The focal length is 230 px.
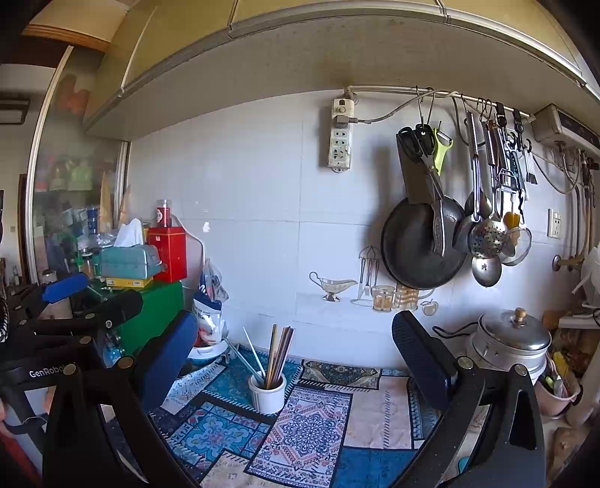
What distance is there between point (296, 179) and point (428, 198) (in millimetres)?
349

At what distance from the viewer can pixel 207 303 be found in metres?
0.623

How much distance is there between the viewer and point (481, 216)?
394 mm

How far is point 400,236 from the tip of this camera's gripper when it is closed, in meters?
0.429

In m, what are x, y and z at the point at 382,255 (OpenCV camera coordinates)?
(0.218, 0.019, 0.537)

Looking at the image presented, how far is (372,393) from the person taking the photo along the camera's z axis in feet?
1.789

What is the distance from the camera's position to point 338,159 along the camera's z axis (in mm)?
544

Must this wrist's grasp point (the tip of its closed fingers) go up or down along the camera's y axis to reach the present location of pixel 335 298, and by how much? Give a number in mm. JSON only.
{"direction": "down", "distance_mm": 102}

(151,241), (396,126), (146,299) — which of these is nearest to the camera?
(396,126)

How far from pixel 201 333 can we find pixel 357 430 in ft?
1.720

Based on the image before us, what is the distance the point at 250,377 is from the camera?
0.508 m

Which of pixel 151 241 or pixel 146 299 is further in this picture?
pixel 151 241

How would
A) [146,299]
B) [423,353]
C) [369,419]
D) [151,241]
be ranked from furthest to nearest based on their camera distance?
[151,241]
[146,299]
[369,419]
[423,353]

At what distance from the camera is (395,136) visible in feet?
1.683

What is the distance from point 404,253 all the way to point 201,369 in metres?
0.661

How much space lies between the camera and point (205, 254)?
2.478 feet

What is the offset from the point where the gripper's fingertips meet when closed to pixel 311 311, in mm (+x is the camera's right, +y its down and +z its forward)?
(51, 148, 525)

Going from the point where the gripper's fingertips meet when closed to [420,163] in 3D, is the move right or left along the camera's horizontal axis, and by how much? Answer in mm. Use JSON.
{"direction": "right", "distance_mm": 277}

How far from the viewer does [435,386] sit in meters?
0.065

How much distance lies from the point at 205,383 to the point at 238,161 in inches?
26.84

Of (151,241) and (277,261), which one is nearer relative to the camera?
(277,261)

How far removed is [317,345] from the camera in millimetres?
662

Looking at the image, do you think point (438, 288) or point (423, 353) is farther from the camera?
point (438, 288)

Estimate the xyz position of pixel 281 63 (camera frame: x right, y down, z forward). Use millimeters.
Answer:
(-27, -431, 414)

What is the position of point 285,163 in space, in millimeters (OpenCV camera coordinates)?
(-21, -236, 621)

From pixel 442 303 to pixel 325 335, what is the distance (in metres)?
0.353

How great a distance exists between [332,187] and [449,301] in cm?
45.1
